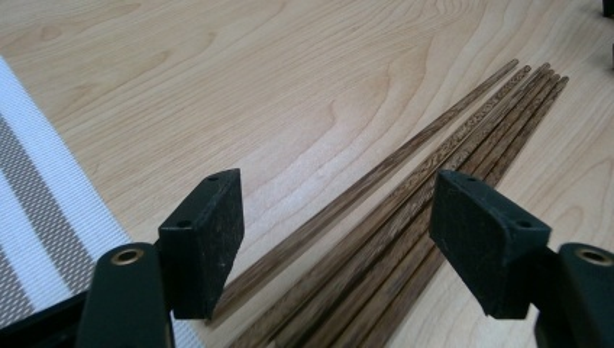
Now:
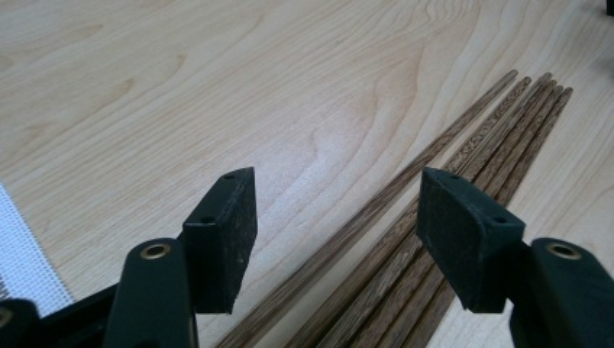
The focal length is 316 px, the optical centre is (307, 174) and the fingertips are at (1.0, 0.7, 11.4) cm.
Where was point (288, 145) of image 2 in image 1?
[309, 112]
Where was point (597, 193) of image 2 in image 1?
[587, 167]
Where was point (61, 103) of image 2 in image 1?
[105, 68]
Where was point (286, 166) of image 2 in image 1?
[307, 129]
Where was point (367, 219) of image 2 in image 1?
[380, 175]
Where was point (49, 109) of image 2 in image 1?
[95, 73]
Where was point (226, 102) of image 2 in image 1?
[253, 74]
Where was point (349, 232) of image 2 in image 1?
[364, 184]
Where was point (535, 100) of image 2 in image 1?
[533, 85]
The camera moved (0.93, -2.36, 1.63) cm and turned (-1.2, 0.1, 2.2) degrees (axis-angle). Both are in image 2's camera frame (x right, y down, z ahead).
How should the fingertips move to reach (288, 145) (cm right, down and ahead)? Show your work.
Same point in image 1: (309, 112)
Lens distortion: small
Corrected for the turn = (309, 112) rotated by (1.2, -0.1, -2.2) degrees = (306, 105)
Disparity in y = 105 - 145 = -40 px
Pixels from centre = 105 - 174 = -69 px
Depth = (focal length · move down - pixels from centre · move ahead) / disparity = (316 · (-2.36) - (-69) · 1.63) / (-40) = (-745.76 - (-112.47)) / (-40) = -633.29 / (-40) = 15.8 cm
Right of the camera = (x - centre x) · depth / focal length = (288 - 307) · 15.8 / 316 = -0.9 cm
Down from the camera = (y - centre y) · depth / focal length = (145 - 174) · 15.8 / 316 = -1.5 cm
From the fingertips = (right, down, depth) - fingertips = (-0.9, -1.5, 15.8) - (1.0, 0.7, 11.4) = (-1.9, -2.2, 4.4) cm
Between the fingers? no
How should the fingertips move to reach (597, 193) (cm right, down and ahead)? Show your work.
Same point in image 1: (587, 167)
Lens distortion: small
Corrected for the turn = (587, 167) rotated by (1.2, -0.1, -2.2) degrees = (586, 150)
Disparity in y = 150 - 193 = -43 px
Pixels from centre = 150 - 174 = -24 px
Depth = (focal length · move down - pixels from centre · move ahead) / disparity = (316 · (-2.36) - (-24) · 1.63) / (-43) = (-745.76 - (-39.12)) / (-43) = -706.64 / (-43) = 16.4 cm
Right of the camera ≈ 15.2 cm
Down from the camera ≈ 1.0 cm
From the fingertips = (right, down, depth) - fingertips = (15.2, 1.0, 16.4) - (1.0, 0.7, 11.4) = (14.2, 0.3, 5.0) cm
Between the fingers? no
